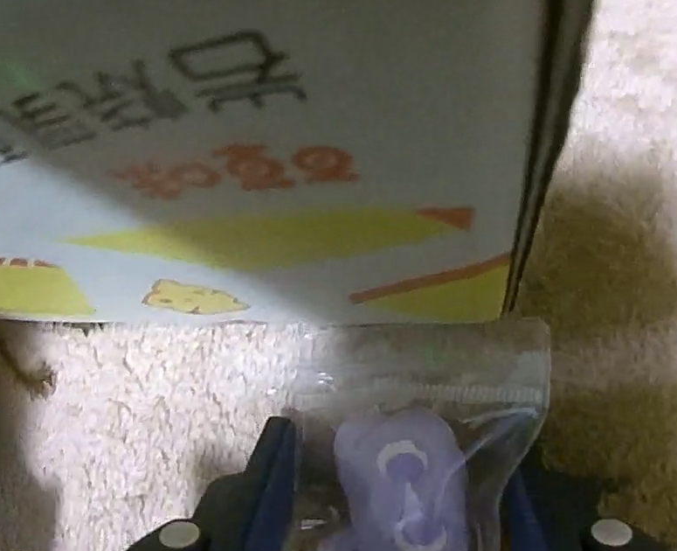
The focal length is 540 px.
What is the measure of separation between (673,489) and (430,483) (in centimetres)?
4.5

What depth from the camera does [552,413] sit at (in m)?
0.090

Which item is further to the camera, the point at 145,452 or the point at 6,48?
the point at 145,452

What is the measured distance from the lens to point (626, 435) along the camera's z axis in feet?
0.271

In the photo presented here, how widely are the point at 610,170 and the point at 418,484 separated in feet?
0.236

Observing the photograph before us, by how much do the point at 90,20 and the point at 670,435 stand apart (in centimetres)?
10.2

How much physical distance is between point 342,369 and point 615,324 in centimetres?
5.2

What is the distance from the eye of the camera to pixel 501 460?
8.9 centimetres

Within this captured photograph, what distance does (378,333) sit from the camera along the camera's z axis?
103mm

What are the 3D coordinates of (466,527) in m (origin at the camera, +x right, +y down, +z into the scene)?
(0.023, 0.046, 0.088)

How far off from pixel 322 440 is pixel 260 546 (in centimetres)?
2.7

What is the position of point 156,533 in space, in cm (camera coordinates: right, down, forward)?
(-3.0, 4.0, 7.5)

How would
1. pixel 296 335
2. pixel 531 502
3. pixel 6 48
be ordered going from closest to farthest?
pixel 6 48 < pixel 531 502 < pixel 296 335

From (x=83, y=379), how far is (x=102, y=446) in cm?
1.7

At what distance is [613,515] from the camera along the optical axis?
0.259 feet

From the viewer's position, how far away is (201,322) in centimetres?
10.9

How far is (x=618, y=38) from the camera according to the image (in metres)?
0.106

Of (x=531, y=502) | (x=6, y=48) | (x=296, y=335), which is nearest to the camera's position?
(x=6, y=48)

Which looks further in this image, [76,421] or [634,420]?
[76,421]

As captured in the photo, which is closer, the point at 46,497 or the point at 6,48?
the point at 6,48

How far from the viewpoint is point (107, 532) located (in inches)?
4.15

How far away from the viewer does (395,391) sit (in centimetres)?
9.8

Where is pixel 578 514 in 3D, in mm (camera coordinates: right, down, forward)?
(37, 38, 73)
